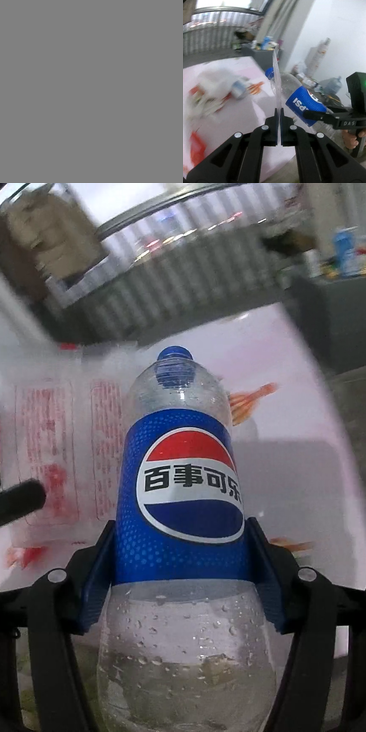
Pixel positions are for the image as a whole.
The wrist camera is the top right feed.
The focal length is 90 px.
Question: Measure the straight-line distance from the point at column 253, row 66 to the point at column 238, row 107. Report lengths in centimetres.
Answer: roughly 30.4 centimetres

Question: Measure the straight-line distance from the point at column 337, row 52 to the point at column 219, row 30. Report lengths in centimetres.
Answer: roughly 265.1 centimetres

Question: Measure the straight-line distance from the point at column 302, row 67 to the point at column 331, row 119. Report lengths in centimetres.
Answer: roughly 163.8 centimetres

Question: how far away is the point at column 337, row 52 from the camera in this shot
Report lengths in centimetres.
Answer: That's 119.2 centimetres.

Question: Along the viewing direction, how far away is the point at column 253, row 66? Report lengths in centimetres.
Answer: Roughly 50.4 centimetres.

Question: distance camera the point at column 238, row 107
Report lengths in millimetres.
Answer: 281 millimetres.

